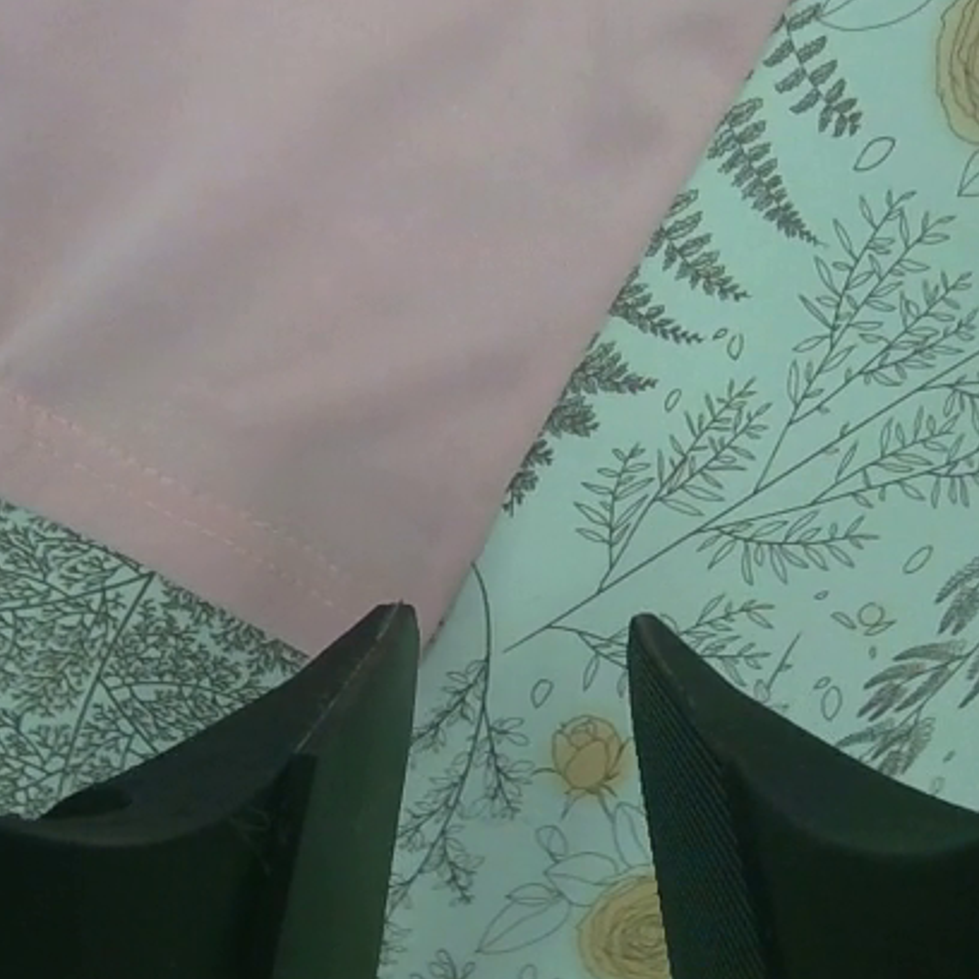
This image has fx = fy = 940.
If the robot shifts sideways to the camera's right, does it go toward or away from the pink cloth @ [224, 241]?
Away from.
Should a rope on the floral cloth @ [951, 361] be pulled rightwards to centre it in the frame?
No.
